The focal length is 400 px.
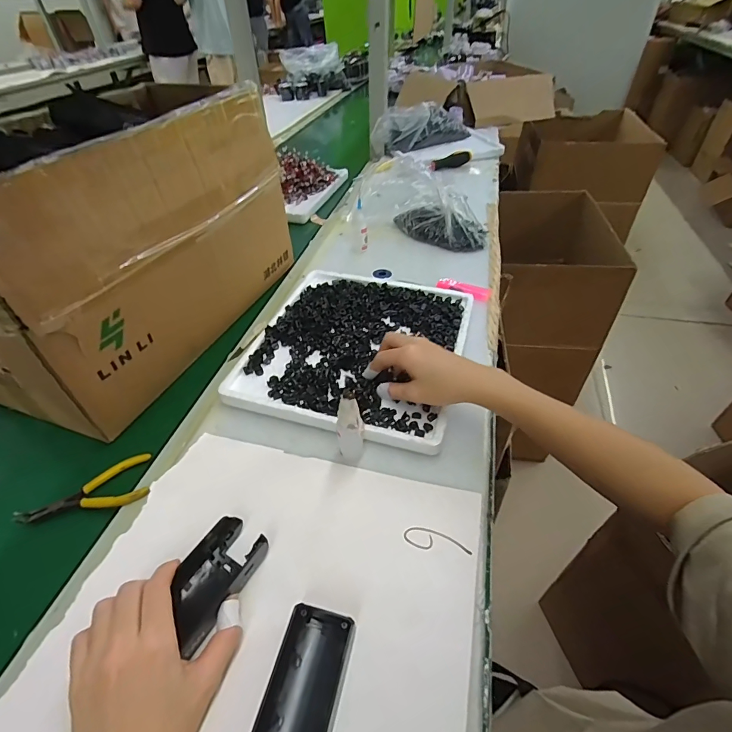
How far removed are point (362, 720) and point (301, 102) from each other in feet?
6.252

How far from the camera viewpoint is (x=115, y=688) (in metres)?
0.233

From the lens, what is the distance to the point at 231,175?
0.493 metres

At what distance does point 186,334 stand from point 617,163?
155.0cm

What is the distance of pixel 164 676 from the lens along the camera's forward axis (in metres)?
0.244

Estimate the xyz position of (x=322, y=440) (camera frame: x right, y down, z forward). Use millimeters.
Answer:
(-46, 77, 415)

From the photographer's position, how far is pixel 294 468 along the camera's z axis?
395 mm

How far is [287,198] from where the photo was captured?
0.874 m

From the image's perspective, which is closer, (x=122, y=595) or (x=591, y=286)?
(x=122, y=595)

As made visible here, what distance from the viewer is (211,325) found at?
0.537 metres

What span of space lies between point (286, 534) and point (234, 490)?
70 mm

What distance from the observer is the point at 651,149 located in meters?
1.263

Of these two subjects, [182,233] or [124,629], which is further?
[182,233]

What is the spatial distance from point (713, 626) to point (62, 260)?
21.68 inches

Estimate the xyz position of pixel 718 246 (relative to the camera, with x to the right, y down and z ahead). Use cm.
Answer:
(156.6, -53.1, 177.4)

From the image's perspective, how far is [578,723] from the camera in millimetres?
357

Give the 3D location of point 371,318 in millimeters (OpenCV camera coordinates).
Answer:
(7, -64, 538)

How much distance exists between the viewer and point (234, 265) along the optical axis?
54.2cm

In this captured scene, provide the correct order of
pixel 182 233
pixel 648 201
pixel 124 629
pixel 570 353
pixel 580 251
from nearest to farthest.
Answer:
pixel 124 629, pixel 182 233, pixel 570 353, pixel 580 251, pixel 648 201

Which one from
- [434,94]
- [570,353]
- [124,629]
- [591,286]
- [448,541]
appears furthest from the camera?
[434,94]

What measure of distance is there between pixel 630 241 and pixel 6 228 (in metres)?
2.798

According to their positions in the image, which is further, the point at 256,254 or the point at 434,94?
the point at 434,94

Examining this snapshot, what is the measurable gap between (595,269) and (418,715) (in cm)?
82.1
